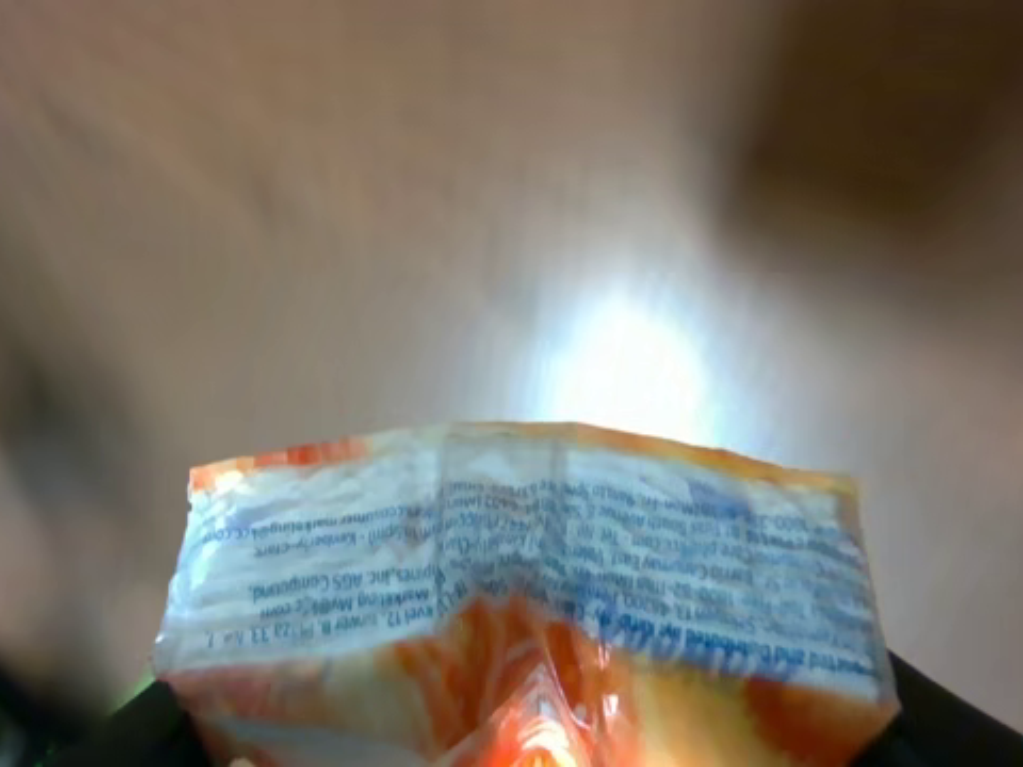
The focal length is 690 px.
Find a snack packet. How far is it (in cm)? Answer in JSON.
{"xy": [497, 595], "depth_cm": 6.2}
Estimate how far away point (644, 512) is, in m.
0.07
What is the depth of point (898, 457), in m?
0.15
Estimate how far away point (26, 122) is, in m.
0.25
